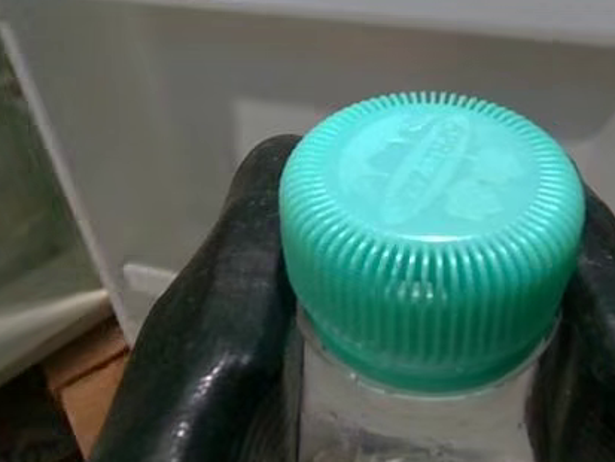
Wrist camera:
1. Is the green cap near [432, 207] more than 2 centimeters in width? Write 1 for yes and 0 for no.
1
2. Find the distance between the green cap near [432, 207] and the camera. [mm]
61 millimeters
